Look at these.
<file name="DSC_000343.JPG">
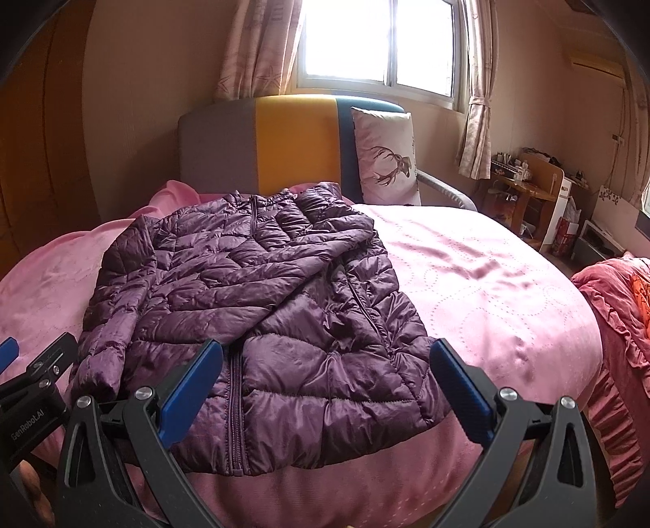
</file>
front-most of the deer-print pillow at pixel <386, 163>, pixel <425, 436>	pixel <425, 436>
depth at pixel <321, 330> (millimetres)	231
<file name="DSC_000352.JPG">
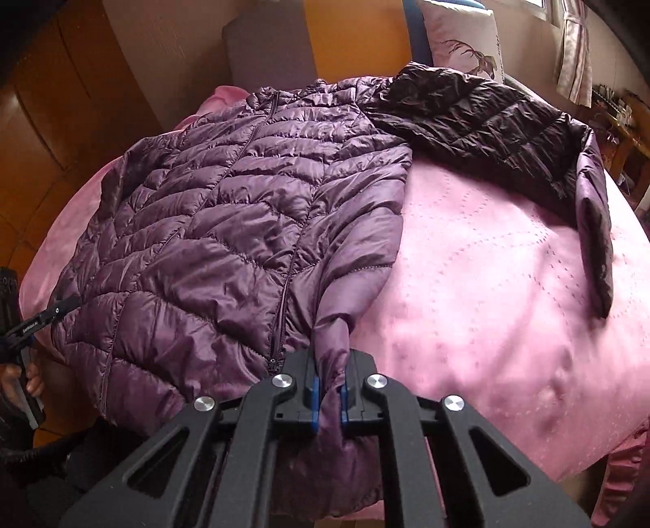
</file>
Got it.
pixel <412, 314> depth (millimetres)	138
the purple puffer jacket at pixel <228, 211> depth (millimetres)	185
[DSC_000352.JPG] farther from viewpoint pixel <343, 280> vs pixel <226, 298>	pixel <226, 298>
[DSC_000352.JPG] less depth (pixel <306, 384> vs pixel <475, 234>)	pixel <306, 384>
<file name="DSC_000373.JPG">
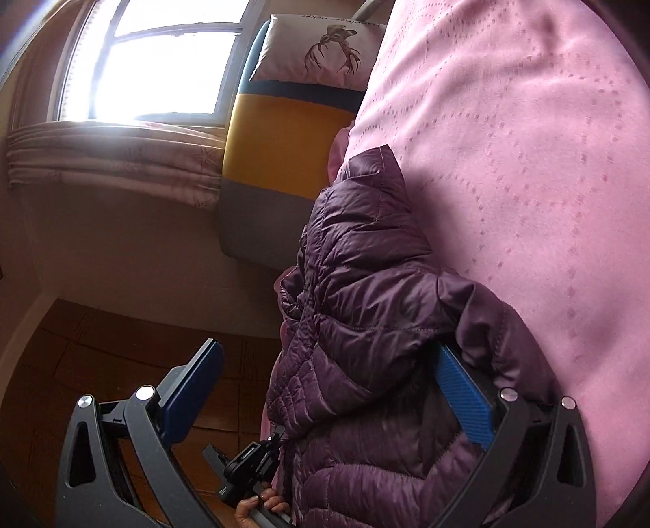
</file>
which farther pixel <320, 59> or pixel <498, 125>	pixel <320, 59>
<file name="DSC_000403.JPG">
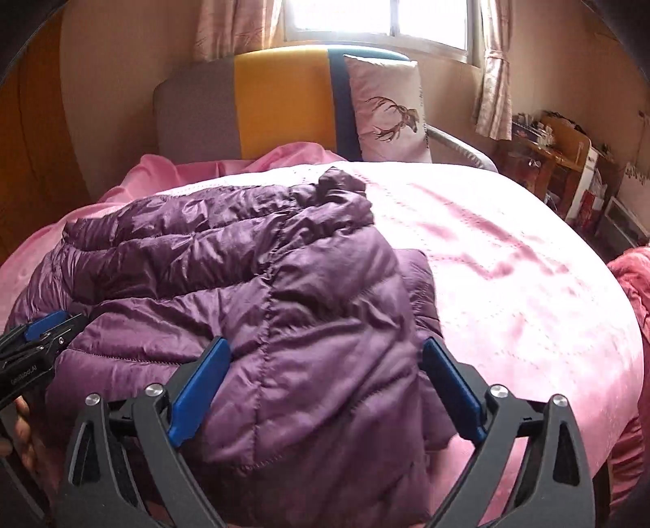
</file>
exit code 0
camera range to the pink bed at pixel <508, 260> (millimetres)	235
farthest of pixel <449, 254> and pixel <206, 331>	pixel <449, 254>
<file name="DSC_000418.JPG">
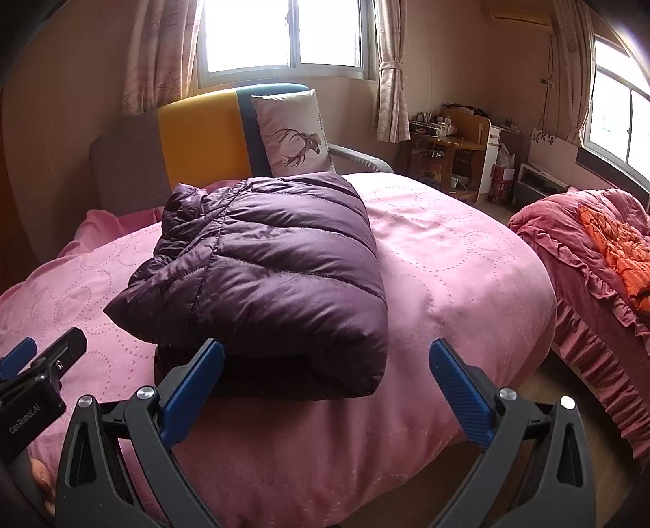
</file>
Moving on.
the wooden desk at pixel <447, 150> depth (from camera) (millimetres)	1480
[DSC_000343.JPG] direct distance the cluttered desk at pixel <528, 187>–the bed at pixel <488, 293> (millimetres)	1643
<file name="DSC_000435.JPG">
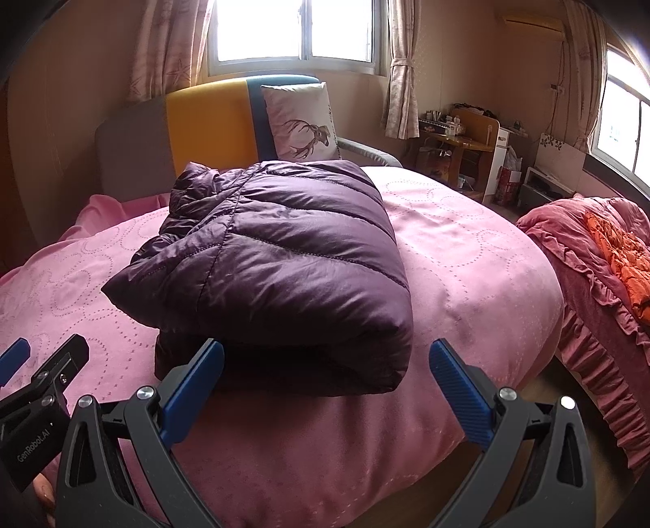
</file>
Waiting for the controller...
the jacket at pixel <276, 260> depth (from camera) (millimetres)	158
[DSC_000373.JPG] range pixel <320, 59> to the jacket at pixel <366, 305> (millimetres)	863
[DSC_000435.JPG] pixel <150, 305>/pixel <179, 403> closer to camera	pixel <179, 403>
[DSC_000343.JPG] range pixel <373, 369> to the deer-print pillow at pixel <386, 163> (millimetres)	1042
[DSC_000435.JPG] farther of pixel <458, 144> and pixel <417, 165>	pixel <417, 165>
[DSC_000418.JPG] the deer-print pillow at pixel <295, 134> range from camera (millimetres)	980
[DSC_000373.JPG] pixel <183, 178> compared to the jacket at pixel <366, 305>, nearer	jacket at pixel <366, 305>
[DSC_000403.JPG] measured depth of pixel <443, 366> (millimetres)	87
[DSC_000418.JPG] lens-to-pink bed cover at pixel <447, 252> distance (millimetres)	352
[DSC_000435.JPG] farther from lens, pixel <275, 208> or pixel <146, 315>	pixel <275, 208>
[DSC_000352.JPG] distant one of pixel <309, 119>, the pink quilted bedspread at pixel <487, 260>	pixel <309, 119>
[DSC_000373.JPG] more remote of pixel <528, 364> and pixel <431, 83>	pixel <431, 83>
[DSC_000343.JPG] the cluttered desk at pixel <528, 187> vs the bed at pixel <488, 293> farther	cluttered desk
